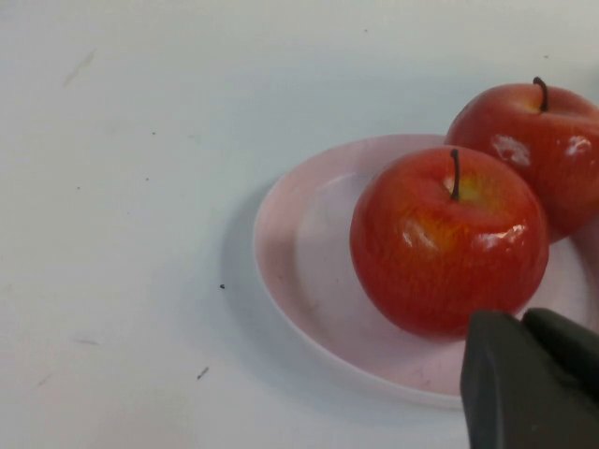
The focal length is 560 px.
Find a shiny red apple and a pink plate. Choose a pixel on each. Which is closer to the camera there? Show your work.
Shiny red apple: at (450, 240), depth ≈ 19.9 cm
Pink plate: at (313, 285), depth ≈ 27.6 cm
Comparison: 19.9 < 27.6
Closer: shiny red apple
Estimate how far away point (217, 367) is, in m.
0.245
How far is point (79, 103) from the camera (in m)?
0.418
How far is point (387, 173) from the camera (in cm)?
22.7
